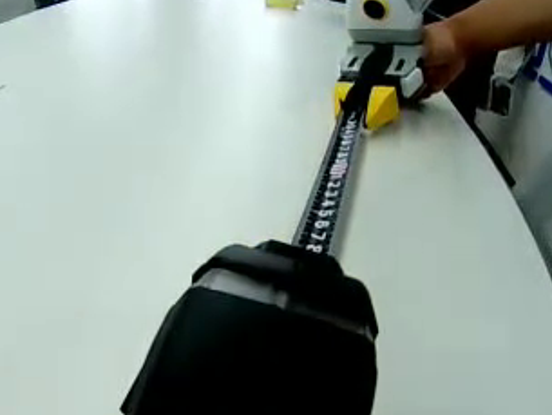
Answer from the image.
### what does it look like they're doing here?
it looks like someone is lining up or measuring between two devices with a numbered strip on a table.

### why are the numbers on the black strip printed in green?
they aren't green, the numbers on the black strip are white.

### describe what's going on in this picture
a black strip with white numbers runs across a pale tabletop, between a dark gripper in the foreground and a grey and yellow device at the far end. someone's hand is on that device at the upper right.

### Tell me how far into the scene the point located at (330, 189) sits, measured from the camera.
238 millimetres.

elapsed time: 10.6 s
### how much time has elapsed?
10.6 seconds have elapsed.

